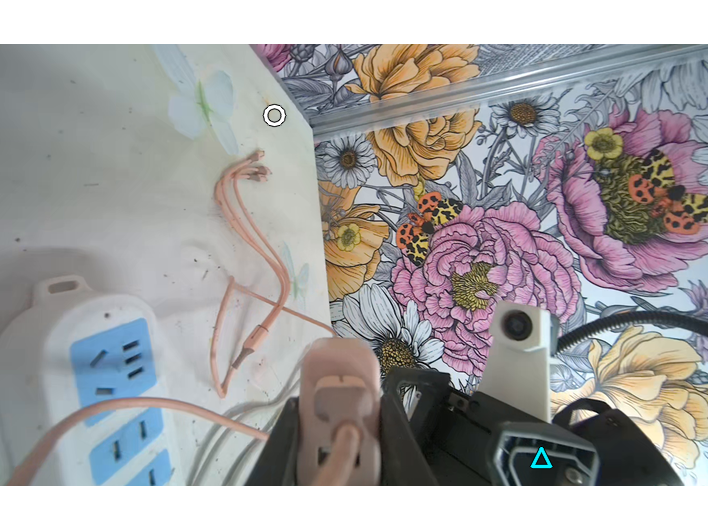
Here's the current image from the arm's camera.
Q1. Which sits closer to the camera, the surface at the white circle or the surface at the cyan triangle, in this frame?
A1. the surface at the cyan triangle

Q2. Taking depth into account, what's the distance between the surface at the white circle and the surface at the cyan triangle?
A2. 43.3 cm

